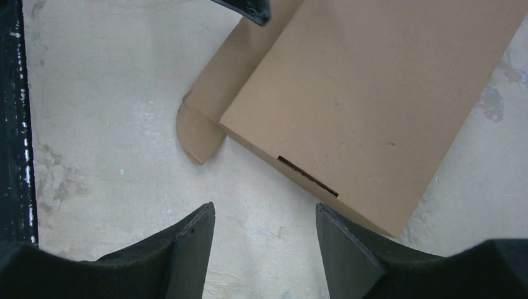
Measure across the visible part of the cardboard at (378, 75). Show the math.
Physical size ~ 18.1 cm
Opposite edges: (286, 22), (462, 123)
Apparent size = sqrt((462 - 286)**2 + (123 - 22)**2) = 203 px
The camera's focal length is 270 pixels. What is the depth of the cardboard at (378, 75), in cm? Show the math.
Depth = focal length * physical size / apparent size = 270 * 18.1 / 203 = 24.1 cm
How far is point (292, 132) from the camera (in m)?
0.234
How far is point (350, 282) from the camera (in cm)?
8.8
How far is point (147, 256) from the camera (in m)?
0.072
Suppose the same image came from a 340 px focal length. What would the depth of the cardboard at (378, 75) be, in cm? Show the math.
Depth = focal length * physical size / apparent size = 340 * 18.1 / 203 = 30.3 cm
